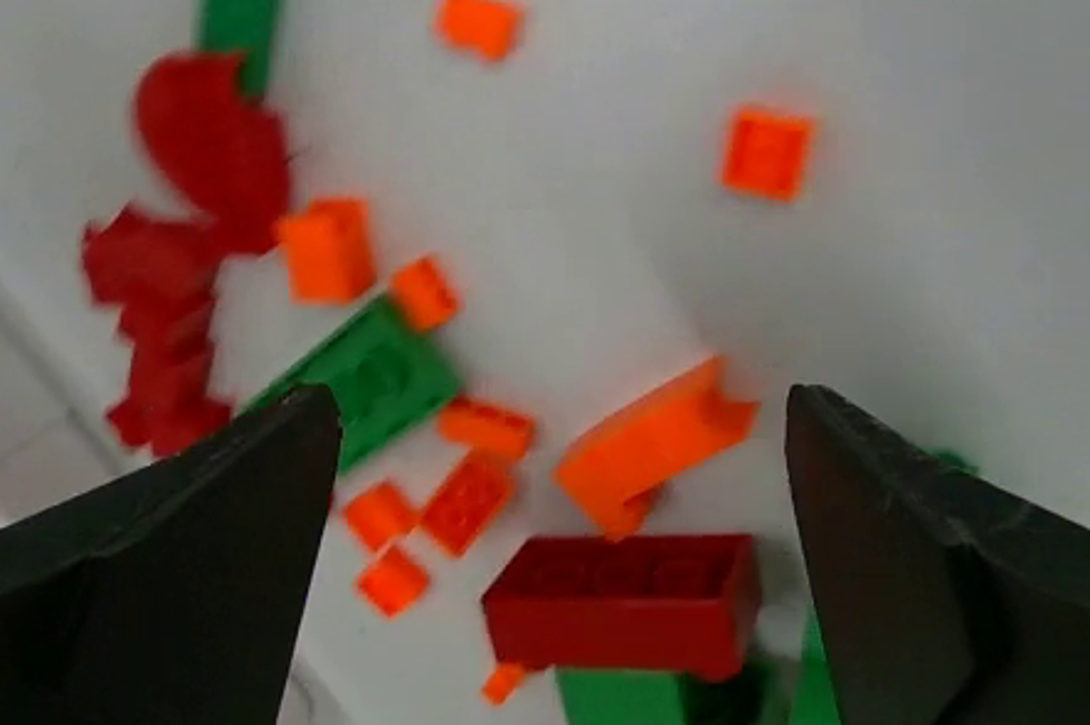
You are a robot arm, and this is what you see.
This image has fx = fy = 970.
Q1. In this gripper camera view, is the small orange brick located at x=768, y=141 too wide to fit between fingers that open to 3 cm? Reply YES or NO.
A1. NO.

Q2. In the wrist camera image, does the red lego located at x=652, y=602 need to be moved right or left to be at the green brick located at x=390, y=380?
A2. left

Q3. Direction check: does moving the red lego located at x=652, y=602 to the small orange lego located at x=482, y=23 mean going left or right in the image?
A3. left

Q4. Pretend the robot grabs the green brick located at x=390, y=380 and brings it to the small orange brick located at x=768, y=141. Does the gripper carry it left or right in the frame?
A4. right

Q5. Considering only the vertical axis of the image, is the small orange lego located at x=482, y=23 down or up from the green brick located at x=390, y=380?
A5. up

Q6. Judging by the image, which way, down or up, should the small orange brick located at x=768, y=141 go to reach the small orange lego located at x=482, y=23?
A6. up

